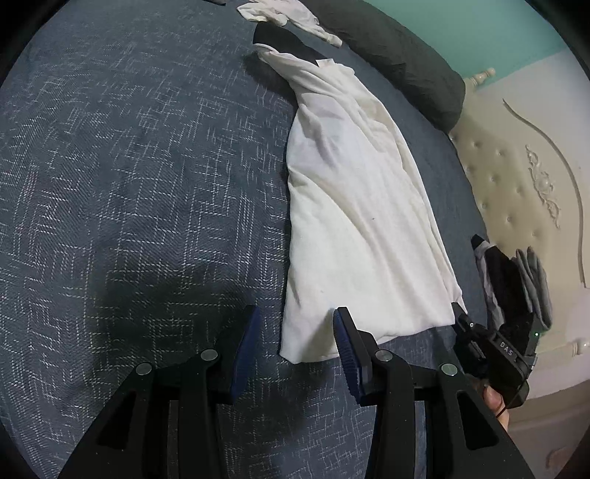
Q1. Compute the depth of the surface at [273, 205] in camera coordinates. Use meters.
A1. In camera coordinates, the surface at [273, 205] has a depth of 0.143 meters.

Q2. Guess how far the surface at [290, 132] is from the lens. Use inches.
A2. Seen from the camera, the surface at [290, 132] lies at a depth of 6.7 inches.

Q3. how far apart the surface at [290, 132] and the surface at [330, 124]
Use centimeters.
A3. The segment joining the surface at [290, 132] and the surface at [330, 124] has a length of 3.3 centimeters.

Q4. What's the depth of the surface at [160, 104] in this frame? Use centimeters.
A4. In camera coordinates, the surface at [160, 104] has a depth of 10.8 centimeters.

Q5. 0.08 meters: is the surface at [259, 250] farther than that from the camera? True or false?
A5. True

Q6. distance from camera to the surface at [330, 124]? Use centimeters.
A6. Seen from the camera, the surface at [330, 124] lies at a depth of 16.1 centimeters.

